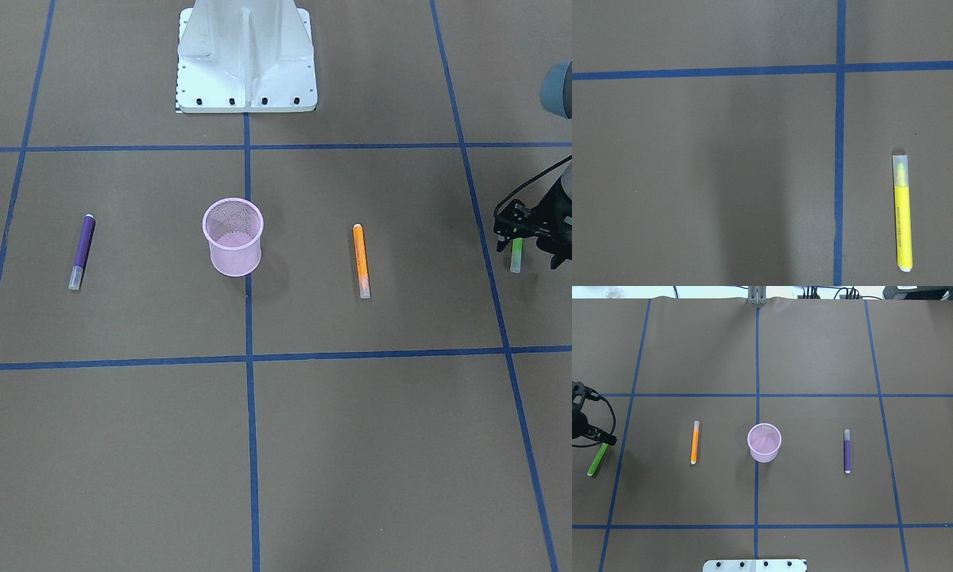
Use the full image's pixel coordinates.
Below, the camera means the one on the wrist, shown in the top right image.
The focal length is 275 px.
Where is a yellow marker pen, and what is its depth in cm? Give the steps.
Pixel: (903, 214)
Opposite edges: (899, 153), (905, 271)
Size in the image = √((905 - 899)² + (271 - 153)²) = 118 px
True size ≈ 13.8 cm
Distance = focal length × true size / size in the image = 275 × 13.8 / 118 = 32.2 cm
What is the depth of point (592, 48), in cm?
37.4
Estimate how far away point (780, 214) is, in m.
0.348
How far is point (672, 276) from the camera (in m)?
0.371
